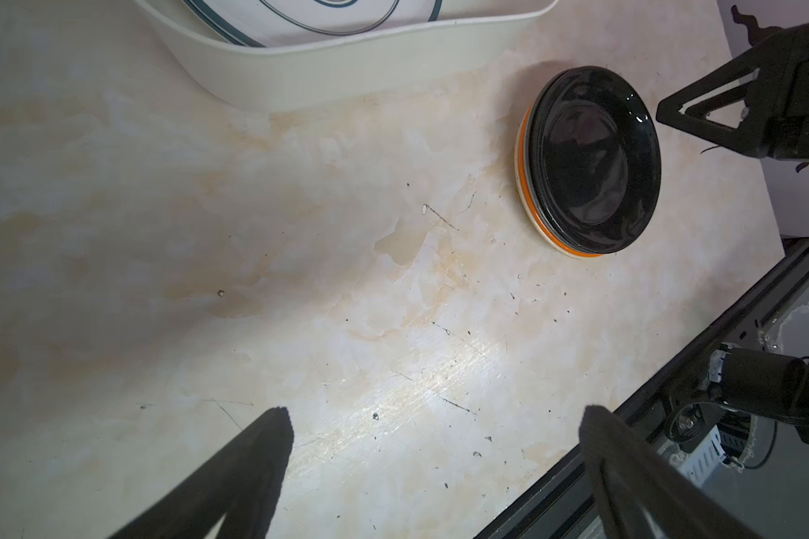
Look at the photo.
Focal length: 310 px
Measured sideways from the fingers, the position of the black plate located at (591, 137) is 5.8 inches right.
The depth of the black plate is 11.0 inches.
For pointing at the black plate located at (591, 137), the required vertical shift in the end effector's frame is up.
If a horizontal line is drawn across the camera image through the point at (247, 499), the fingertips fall above it.
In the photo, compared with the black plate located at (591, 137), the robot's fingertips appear lower.
